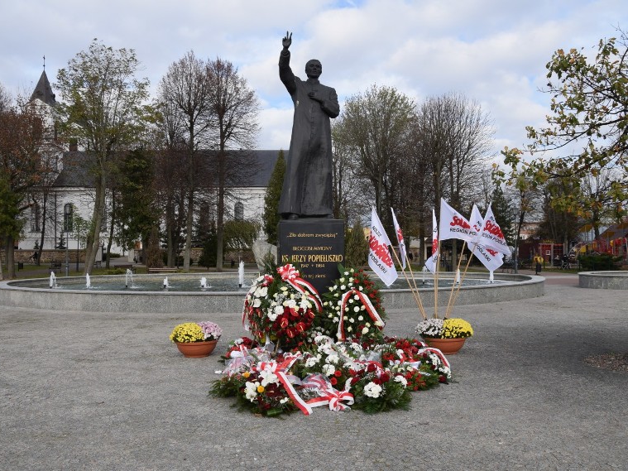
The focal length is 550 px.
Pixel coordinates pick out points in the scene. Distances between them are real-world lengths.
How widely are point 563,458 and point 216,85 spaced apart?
33724mm

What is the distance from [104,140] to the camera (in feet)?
93.8

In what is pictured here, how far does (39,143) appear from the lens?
33.4 meters

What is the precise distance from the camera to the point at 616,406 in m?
5.82

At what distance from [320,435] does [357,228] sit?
29.3 metres

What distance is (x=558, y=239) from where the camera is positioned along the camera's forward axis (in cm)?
5551

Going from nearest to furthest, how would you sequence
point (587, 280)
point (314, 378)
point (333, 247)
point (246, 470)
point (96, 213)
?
point (246, 470) < point (314, 378) < point (333, 247) < point (587, 280) < point (96, 213)

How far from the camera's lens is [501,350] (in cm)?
903

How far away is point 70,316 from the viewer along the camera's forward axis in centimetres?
1367

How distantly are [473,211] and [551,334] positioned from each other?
10.7 feet

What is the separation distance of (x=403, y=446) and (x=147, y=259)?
35196mm

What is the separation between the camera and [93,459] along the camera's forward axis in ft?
14.5

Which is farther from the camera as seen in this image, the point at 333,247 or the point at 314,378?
the point at 333,247

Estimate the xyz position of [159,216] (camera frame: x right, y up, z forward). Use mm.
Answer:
(-10983, 1352, 38970)

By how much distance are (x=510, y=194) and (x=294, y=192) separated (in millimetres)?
49291

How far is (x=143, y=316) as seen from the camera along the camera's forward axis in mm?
13685

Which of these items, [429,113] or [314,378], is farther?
[429,113]

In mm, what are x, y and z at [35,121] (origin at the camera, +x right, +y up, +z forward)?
(-17280, 7100, 34179)

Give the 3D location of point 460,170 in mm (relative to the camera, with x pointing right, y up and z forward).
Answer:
(9572, 4216, 35670)

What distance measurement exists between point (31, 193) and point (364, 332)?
118 feet

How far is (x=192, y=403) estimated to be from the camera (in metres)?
6.04

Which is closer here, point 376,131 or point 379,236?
point 379,236

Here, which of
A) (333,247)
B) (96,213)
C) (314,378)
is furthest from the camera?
(96,213)
